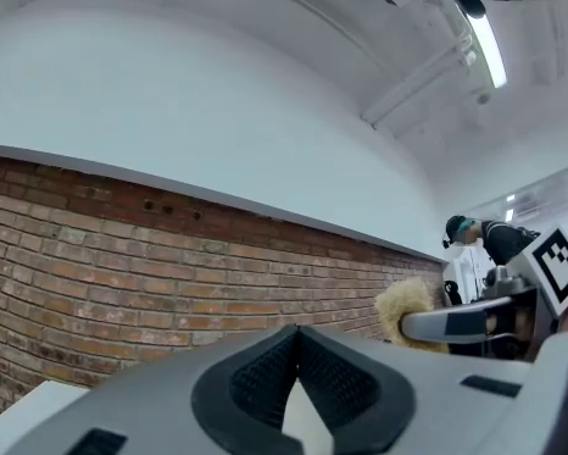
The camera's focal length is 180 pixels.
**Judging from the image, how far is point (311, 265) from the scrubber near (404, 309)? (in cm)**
Approximately 82.3 centimeters.

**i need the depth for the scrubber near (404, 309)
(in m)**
I'd estimate 0.143 meters.

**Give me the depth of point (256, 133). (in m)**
Roughly 0.875 meters from the viewpoint.

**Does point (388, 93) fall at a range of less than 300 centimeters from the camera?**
yes

